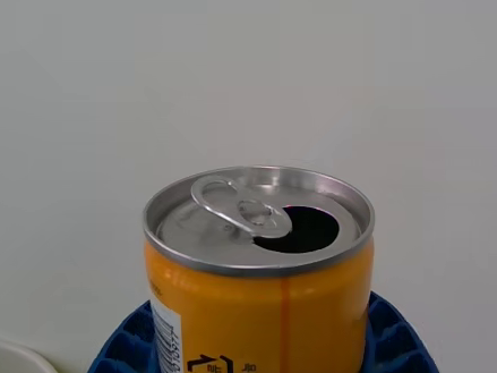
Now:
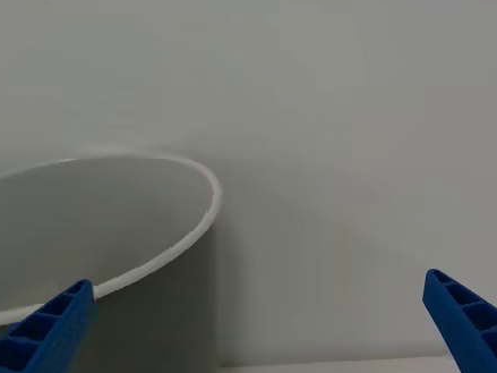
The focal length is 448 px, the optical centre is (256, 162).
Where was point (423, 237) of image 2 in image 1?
out of view
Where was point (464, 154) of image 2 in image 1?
out of view
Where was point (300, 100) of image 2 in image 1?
out of view
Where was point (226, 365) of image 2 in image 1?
out of view
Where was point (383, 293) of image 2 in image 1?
out of view
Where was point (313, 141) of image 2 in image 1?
out of view
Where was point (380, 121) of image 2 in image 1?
out of view
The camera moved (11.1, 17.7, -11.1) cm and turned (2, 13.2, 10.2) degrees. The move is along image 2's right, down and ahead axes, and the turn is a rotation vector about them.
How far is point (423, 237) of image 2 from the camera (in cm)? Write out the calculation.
Match in image 1: out of view, so can't triangulate
Depth by eye ~ 40.1 cm
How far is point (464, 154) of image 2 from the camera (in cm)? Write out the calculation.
Match in image 1: out of view, so can't triangulate
Depth by eye ~ 37.0 cm
